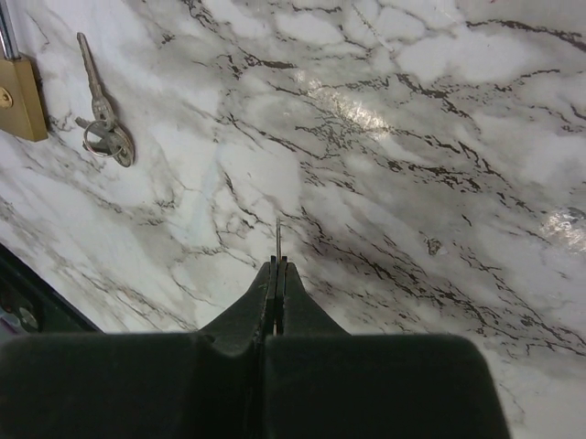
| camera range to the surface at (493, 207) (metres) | 0.114 |
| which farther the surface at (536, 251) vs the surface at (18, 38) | surface at (18, 38) |
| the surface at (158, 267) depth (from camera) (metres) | 0.230 |
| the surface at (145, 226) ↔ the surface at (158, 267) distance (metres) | 0.031 |
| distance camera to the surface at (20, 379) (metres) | 0.032 |
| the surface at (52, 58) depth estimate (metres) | 0.184 |
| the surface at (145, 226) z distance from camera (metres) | 0.215 |
